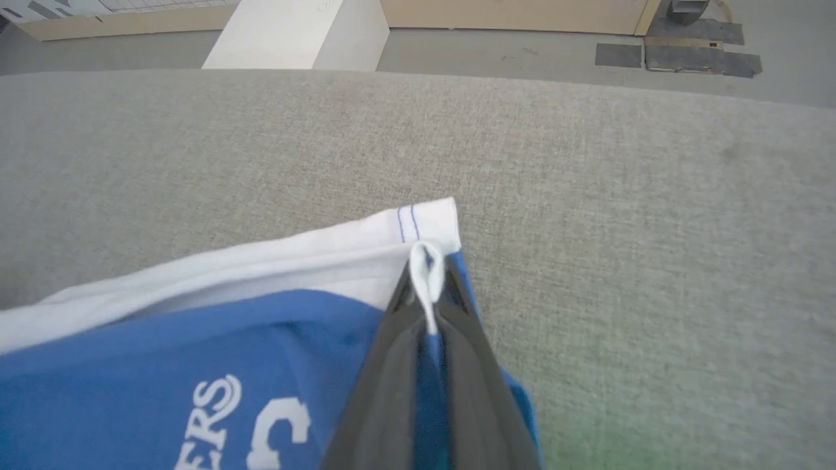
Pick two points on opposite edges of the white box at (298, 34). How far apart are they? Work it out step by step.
Physical size ≈ 30.2 cm
Endpoints: (220, 33), (388, 36)
Apparent size = √((388 − 220)² + (36 − 33)²) = 168 px
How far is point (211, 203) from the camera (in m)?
0.13
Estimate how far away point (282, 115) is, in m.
0.15
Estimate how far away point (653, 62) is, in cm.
52.1
